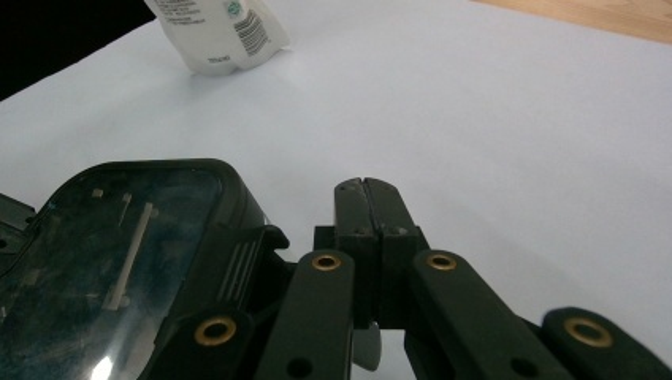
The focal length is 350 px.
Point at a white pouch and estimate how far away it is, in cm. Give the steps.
Location: (225, 34)
Endpoints: (170, 38), (287, 38)
Size in the image = 287 - 170 = 117 px
Real size ≈ 9.7 cm
Distance = focal length · real size / size in the image = 350 · 9.7 / 117 = 29.0 cm
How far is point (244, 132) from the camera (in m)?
0.25
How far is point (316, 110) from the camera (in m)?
0.25
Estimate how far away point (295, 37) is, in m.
0.33
